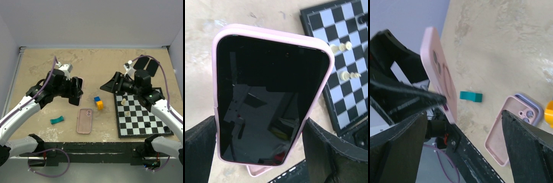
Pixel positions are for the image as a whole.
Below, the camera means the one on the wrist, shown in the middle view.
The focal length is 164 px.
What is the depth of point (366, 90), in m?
0.44
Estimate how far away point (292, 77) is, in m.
0.11
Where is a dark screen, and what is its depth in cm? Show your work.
Position in the image: (264, 99)
Edge pixels: (217, 95), (308, 110)
Size in pixels = sqrt((308 - 217)^2 + (110 - 95)^2) = 92 px
Actual size: about 6.7 cm
Distance = focal length * actual size / size in pixels = 164 * 6.7 / 92 = 11.9 cm
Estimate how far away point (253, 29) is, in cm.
9.2
